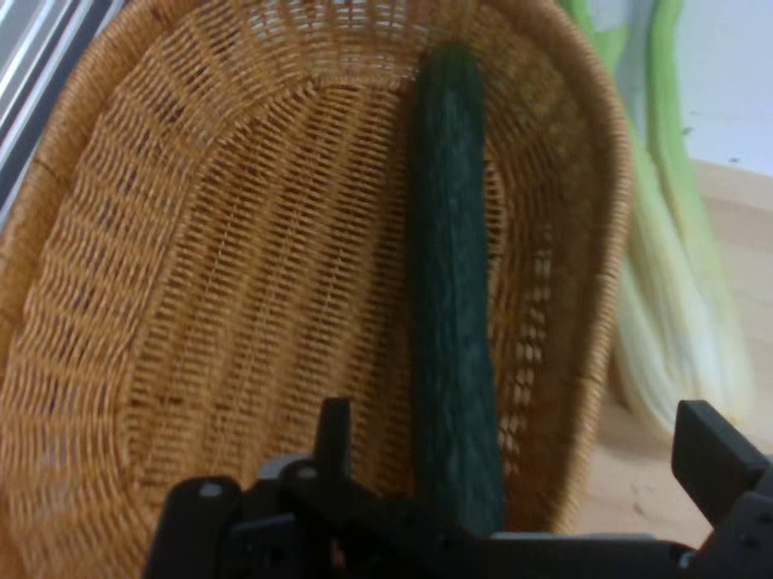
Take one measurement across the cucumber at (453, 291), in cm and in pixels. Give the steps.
True size ≈ 3.7 cm
Edge pixels: (411, 294), (488, 290)
Size in the image = √((488 - 411)² + (294 - 290)²) = 77 px
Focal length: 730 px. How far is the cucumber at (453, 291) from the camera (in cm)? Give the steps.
Distance = focal length · true size / size in the image = 730 · 3.7 / 77 = 35.1 cm
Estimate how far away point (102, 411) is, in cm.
35.9
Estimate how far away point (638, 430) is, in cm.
35.9
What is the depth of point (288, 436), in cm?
35.8
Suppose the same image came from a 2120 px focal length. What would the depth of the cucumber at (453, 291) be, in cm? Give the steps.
Distance = focal length · true size / size in the image = 2120 · 3.7 / 77 = 101.9 cm
